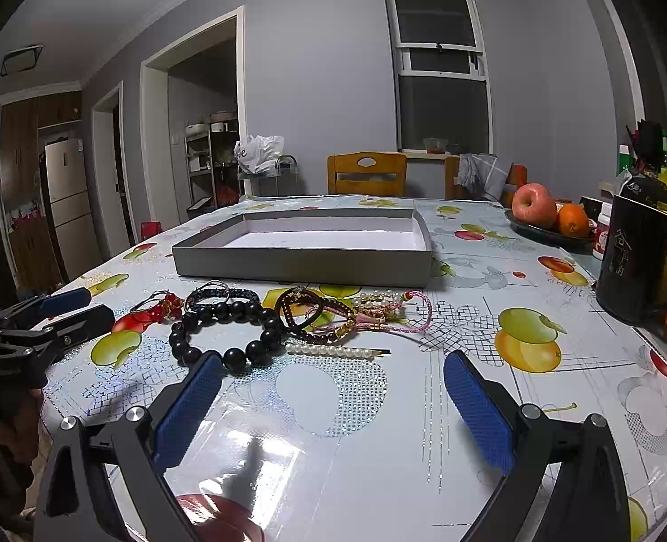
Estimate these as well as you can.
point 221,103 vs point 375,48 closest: Point 375,48.
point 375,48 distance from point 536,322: 62.4 in.
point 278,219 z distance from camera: 18.2 in.
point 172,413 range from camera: 2.6 in.
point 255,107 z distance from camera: 57.8 in.
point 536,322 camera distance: 7.2 in.
